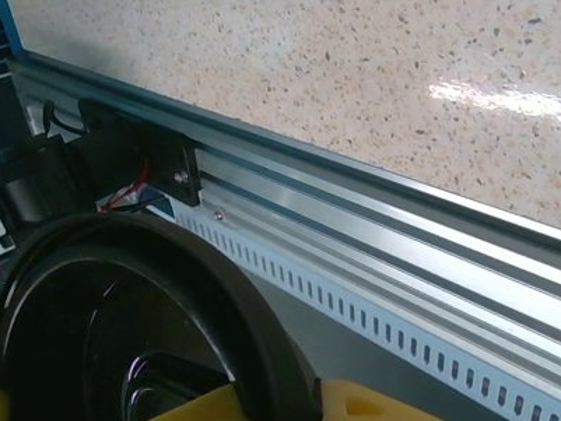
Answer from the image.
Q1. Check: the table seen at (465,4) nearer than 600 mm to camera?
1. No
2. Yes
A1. 2

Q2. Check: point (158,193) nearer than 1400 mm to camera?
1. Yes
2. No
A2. 1

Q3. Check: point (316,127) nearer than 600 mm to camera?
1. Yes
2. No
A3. 1

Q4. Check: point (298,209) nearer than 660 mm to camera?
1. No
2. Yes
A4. 2

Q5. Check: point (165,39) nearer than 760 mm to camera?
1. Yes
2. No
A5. 1

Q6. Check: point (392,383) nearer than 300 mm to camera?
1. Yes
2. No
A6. 2

